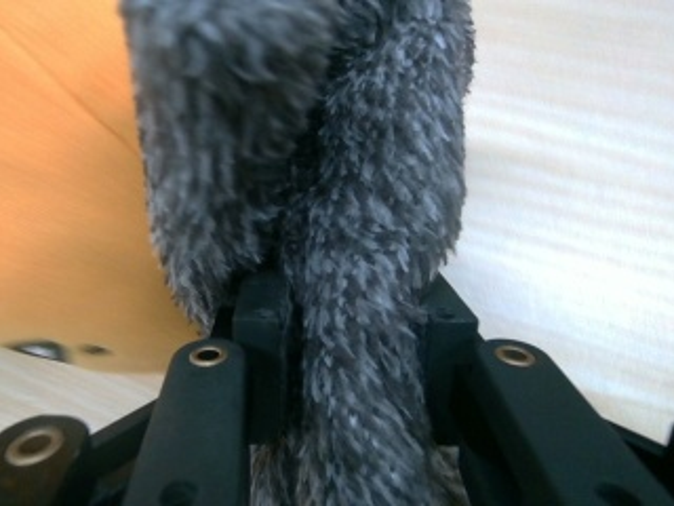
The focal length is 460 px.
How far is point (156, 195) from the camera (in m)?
0.083
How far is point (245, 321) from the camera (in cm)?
7.2
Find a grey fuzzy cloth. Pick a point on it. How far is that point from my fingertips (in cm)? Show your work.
Where the fingertips would meet: pixel (330, 279), depth ≈ 11.2 cm
Grey fuzzy cloth: pixel (354, 163), depth ≈ 7.9 cm
Forward = object depth − fingertip depth = 7.9 − 11.2 = -3.3 cm
Right of the fingertips ≈ 0.2 cm
Down from the fingertips ≈ -2.2 cm
Distance = √(forward² + right² + down²) = √((-3.3)² + 0.2² + (-2.2)²) = 4.0 cm
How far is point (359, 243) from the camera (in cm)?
7.7
